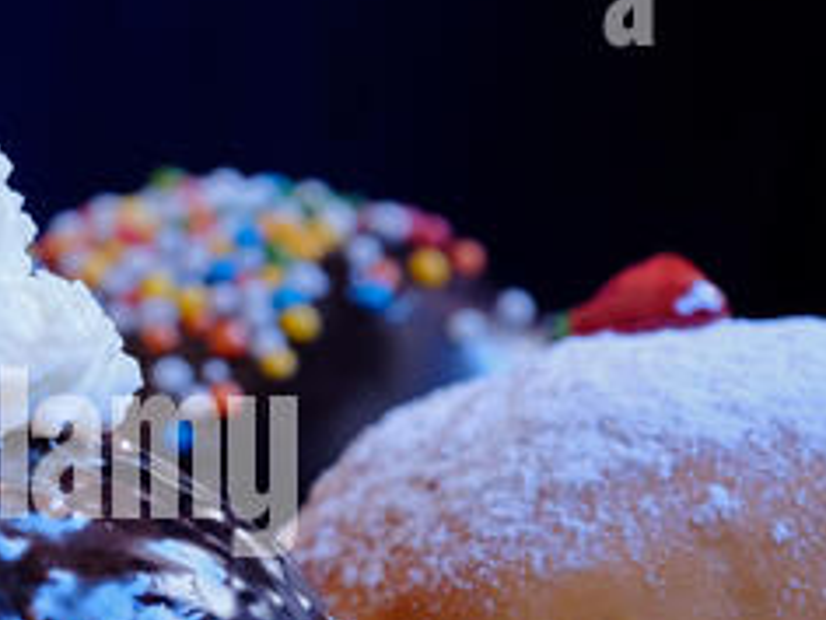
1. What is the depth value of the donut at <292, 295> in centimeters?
32.0cm
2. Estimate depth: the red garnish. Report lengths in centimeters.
25.9cm
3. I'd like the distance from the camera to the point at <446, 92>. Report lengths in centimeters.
38.3cm
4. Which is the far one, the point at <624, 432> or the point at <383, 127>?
the point at <383, 127>
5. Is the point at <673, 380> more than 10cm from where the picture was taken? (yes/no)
yes
